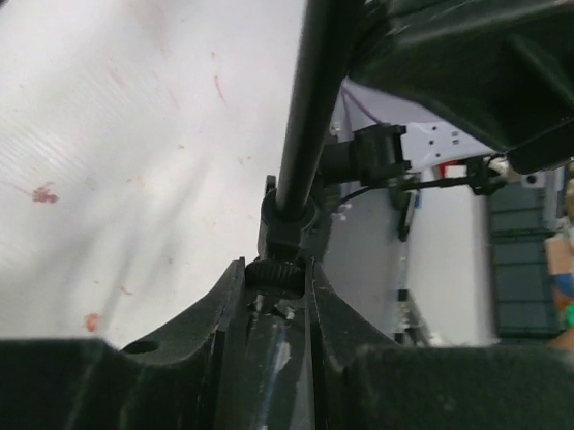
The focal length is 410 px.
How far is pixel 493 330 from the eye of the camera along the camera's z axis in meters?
2.265

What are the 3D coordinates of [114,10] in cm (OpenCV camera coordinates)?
(-14.0, -16.6, 33.1)

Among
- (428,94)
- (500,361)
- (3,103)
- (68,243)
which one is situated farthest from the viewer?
(68,243)

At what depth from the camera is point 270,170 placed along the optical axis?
0.518 metres

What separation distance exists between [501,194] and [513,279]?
0.567m

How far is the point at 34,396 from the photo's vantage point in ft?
0.108

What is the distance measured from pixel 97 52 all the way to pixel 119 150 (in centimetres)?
7.6

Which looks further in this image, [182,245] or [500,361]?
[182,245]

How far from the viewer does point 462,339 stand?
2310 mm

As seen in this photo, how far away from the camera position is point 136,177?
0.333 metres

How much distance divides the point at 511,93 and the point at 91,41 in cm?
30.5

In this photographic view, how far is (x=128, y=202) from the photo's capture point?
0.324 metres

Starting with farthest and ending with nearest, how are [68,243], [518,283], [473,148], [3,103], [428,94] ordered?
[518,283]
[473,148]
[68,243]
[3,103]
[428,94]

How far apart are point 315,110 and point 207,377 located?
0.060 meters

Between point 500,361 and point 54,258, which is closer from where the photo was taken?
point 500,361

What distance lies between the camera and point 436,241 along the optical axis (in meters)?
2.626

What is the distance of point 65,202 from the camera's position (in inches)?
10.96

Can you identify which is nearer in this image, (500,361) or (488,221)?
(500,361)

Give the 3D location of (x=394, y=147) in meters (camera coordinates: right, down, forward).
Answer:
(0.144, -0.091, 0.541)

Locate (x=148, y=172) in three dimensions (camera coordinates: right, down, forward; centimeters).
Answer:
(-11.7, -3.6, 34.4)

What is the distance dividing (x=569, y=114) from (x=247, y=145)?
38.8 cm

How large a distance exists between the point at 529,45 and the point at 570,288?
2.625m

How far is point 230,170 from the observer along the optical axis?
1.455 ft
